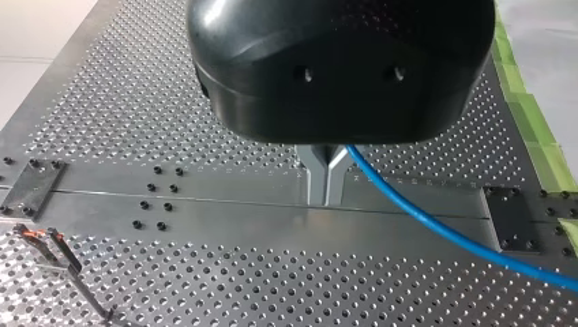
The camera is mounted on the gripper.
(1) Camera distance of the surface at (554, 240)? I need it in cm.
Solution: 51.5 cm
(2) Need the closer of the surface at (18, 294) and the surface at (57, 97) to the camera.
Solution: The surface at (18, 294)
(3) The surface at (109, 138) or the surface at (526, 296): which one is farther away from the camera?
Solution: The surface at (109, 138)
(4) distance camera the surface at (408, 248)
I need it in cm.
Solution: 50.4 cm
